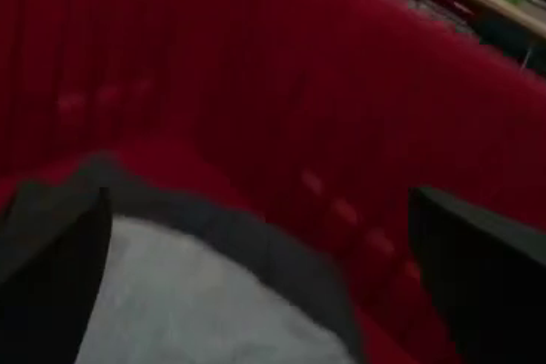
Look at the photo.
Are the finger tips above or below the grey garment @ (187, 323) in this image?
above
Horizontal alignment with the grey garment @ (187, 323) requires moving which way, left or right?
left
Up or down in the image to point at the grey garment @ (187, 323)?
down
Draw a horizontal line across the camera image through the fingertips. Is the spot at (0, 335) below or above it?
below
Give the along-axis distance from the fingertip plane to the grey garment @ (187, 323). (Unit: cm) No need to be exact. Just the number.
6
